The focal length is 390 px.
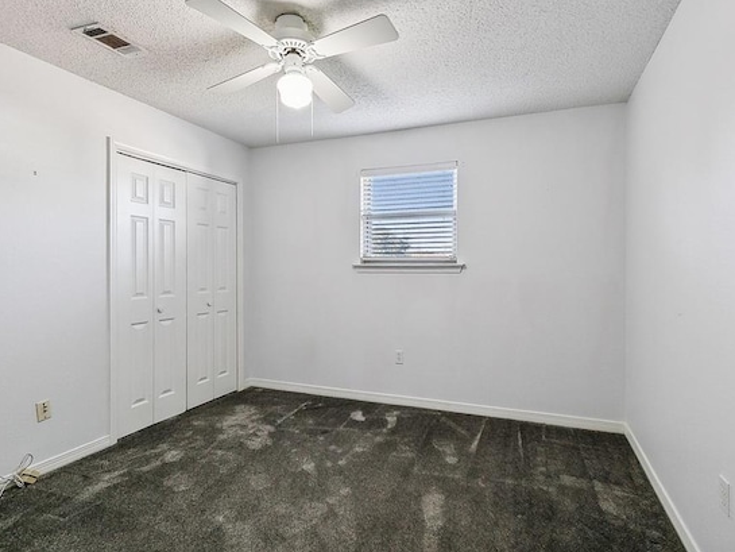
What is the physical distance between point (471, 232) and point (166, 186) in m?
2.55

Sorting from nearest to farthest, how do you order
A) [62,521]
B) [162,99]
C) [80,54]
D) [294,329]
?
[62,521], [80,54], [162,99], [294,329]

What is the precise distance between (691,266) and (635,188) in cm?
112

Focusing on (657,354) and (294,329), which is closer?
(657,354)

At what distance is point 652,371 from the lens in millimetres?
2175

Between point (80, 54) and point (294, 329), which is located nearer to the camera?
point (80, 54)

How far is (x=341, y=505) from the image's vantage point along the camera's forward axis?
80.6 inches

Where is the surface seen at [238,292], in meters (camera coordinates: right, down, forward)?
(-1.31, 0.17, 4.04)

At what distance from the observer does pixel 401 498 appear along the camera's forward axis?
2.09 m

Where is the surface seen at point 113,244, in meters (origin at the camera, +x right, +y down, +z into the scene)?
(-1.79, -0.22, 2.85)

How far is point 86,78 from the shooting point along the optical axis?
105 inches

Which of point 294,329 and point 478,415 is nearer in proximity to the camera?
point 478,415

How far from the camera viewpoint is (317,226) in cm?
385

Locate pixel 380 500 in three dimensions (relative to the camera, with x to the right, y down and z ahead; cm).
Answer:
(8, 120, 208)

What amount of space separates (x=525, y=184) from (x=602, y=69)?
939mm

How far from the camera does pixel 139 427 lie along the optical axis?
3.05 meters

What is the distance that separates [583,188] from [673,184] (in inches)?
43.8

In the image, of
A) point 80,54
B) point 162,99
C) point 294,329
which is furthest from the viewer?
point 294,329

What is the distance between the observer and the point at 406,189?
354cm

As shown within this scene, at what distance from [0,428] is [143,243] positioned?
4.62 feet

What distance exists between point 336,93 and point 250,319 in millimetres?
2653

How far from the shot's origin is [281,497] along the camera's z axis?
2138 mm

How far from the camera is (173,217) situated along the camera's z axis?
10.9ft
